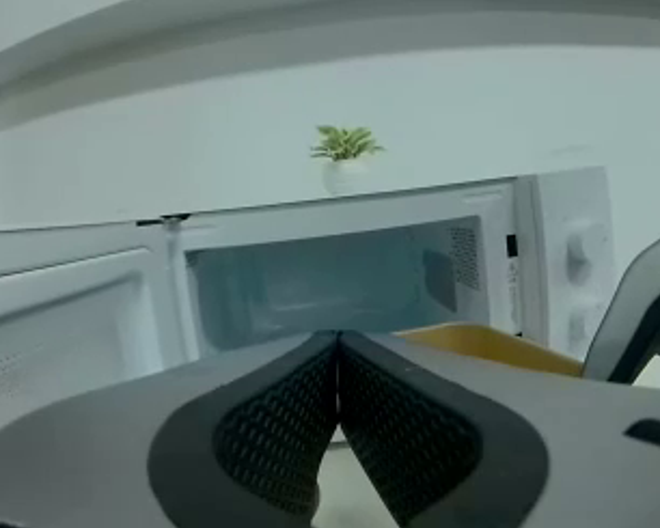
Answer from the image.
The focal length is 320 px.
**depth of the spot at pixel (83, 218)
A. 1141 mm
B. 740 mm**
B.

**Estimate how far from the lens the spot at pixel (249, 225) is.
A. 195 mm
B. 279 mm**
B.

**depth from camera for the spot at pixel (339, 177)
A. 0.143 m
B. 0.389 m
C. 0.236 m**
B.

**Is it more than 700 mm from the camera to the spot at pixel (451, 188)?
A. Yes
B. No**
B.

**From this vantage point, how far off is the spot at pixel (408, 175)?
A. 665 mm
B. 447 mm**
A.

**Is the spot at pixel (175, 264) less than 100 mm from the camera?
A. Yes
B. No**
B.

